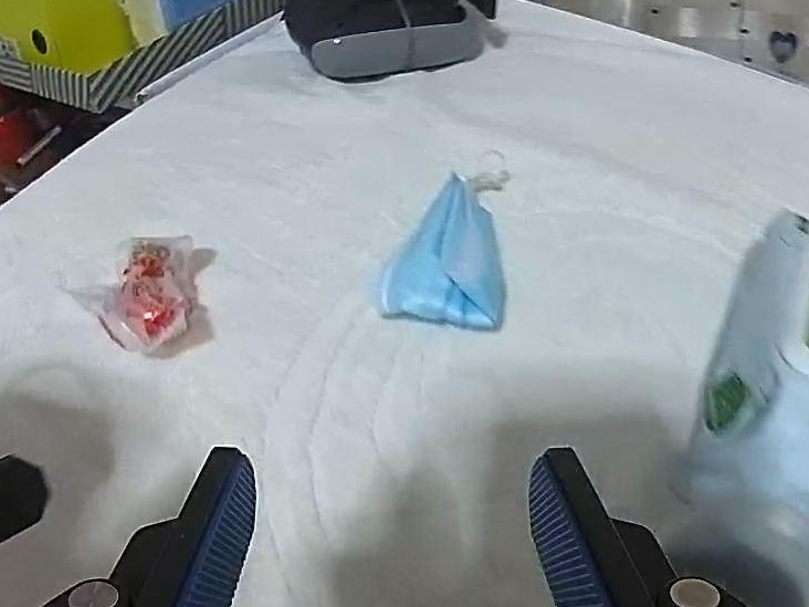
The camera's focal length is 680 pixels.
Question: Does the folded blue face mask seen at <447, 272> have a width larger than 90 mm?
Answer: No

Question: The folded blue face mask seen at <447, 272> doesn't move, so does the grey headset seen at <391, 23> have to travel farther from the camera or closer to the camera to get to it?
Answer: Closer

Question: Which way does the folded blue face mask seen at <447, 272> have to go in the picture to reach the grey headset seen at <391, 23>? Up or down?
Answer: Up

